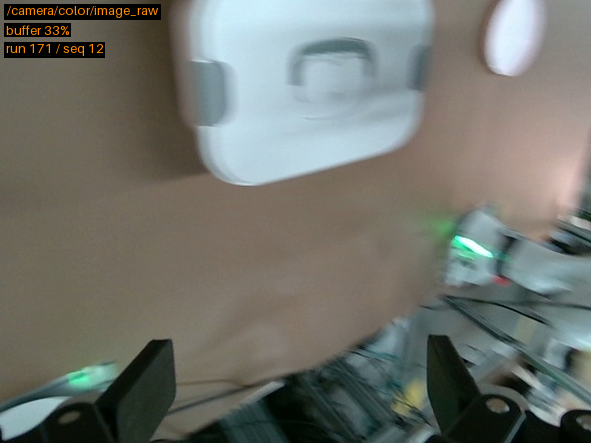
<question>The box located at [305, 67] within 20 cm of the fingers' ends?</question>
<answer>nope</answer>
